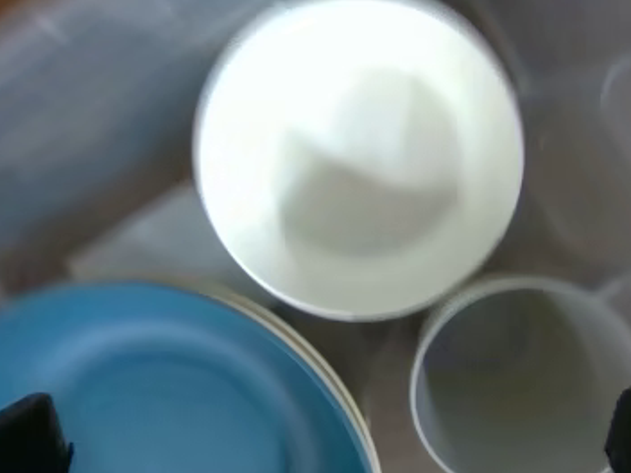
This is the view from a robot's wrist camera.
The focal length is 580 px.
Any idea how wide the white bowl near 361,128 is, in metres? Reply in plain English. The white bowl near 361,128 is roughly 0.123 m across.
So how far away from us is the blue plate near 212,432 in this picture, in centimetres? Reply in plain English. In camera coordinates, the blue plate near 212,432 has a depth of 27.0 cm.
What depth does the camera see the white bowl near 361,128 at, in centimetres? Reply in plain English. Looking through the camera, the white bowl near 361,128 is about 24.7 cm away.
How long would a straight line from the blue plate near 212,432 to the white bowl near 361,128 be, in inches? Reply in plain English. distance from the blue plate near 212,432 to the white bowl near 361,128 is roughly 6.1 in
